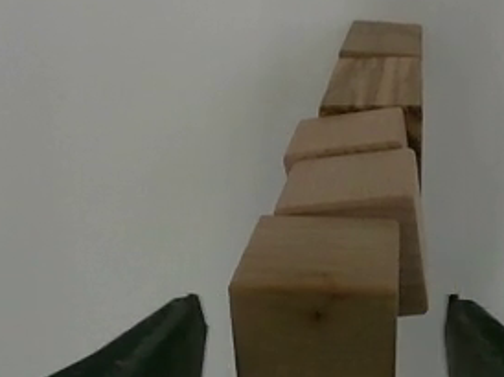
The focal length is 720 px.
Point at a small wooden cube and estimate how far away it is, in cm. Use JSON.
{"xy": [361, 131], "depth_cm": 18.8}
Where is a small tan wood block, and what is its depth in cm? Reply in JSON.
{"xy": [370, 37], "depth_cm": 27.8}
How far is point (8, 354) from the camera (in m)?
0.41
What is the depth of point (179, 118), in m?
0.34
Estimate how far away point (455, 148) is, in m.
0.33
